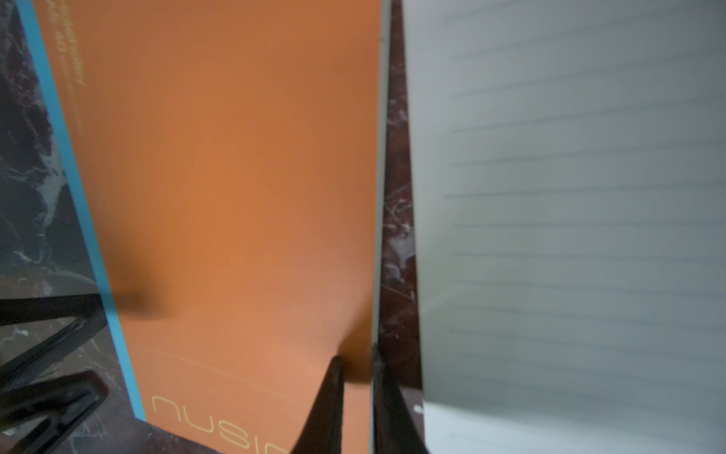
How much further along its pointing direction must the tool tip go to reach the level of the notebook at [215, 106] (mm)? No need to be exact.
31mm

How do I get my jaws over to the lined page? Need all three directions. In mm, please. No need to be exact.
Right 47mm, up 86mm, forward 1mm

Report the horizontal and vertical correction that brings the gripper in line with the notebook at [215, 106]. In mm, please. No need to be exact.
Left 49mm, up 82mm

